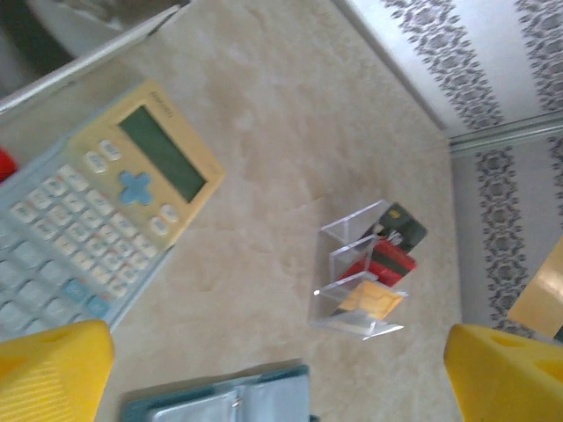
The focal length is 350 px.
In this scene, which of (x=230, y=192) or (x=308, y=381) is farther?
(x=308, y=381)

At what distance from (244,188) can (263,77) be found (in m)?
0.107

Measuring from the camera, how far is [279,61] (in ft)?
1.068

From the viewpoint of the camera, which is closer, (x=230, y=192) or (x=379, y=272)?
(x=230, y=192)

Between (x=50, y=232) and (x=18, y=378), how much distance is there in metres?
0.107

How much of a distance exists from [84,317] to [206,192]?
0.101 meters

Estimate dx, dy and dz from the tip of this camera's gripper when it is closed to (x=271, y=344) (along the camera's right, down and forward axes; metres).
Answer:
(-0.004, 0.068, 0.178)

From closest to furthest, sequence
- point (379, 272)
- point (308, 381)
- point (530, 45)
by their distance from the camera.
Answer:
point (308, 381) → point (379, 272) → point (530, 45)

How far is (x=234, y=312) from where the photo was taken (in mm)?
249

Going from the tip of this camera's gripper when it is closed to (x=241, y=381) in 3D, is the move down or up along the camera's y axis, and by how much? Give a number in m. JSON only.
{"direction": "down", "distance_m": 0.083}

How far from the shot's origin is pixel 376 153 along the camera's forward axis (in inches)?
18.17

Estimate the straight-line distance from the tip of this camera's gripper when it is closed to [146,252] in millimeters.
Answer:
118

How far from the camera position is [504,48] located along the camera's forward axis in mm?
528

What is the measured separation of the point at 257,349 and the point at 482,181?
28.14 inches

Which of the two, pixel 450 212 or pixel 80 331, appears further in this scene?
pixel 450 212

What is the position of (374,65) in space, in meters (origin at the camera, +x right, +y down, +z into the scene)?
(0.142, -0.214, 0.496)

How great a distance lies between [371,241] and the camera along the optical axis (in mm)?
304

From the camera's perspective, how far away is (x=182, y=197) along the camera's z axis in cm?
21.0

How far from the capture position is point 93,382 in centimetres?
8.6

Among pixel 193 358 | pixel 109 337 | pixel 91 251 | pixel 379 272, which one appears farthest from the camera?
pixel 379 272

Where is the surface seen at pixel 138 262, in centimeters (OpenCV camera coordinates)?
(-7.3, 2.6, 18.3)

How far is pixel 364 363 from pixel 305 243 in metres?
0.161

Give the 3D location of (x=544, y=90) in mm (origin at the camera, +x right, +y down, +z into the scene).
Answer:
(487, -224, 619)

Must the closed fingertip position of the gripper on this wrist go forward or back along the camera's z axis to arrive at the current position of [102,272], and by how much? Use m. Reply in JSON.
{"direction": "forward", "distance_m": 0.074}

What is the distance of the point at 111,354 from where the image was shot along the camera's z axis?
0.094 meters

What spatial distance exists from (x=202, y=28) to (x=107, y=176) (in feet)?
0.490

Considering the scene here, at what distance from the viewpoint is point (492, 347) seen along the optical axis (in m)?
0.075
